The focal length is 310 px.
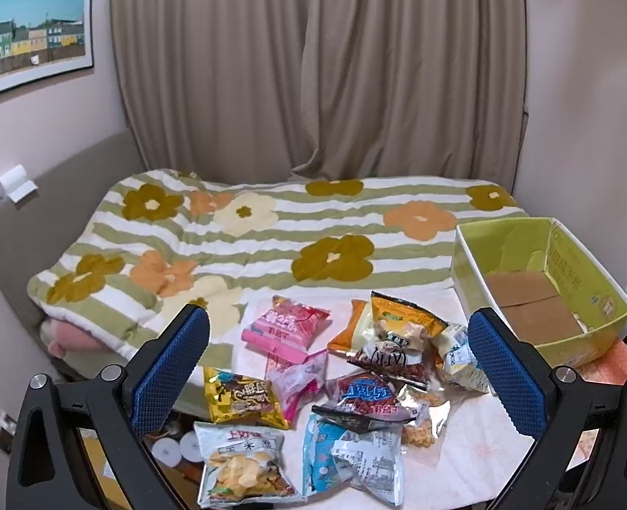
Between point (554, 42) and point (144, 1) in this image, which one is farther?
point (144, 1)

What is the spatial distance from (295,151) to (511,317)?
126.3 centimetres

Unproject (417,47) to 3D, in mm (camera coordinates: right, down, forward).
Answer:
(470, -953, 1124)

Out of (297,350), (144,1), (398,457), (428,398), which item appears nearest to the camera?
(398,457)

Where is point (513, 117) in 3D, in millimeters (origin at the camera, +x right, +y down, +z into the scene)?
(1008, -677, 1196)

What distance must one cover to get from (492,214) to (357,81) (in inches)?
34.19

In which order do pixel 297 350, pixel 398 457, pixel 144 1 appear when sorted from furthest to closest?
pixel 144 1 → pixel 297 350 → pixel 398 457

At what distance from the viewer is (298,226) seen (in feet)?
4.07

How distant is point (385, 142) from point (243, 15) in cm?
95.5

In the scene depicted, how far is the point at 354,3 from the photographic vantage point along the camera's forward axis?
995 millimetres

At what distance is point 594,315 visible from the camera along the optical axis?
381 millimetres

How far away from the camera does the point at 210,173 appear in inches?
62.88

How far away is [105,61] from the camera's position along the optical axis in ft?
3.65

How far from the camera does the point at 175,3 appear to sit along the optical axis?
1041 millimetres

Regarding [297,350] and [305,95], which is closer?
[297,350]

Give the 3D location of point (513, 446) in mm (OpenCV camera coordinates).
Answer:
(275, 290, 311)

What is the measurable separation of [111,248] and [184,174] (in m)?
0.66

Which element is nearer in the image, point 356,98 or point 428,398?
point 428,398

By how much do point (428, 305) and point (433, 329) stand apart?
196 millimetres

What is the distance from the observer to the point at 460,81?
3.902 feet

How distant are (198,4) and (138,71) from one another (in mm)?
472

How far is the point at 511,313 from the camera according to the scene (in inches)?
20.25

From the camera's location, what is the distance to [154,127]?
140.4 cm
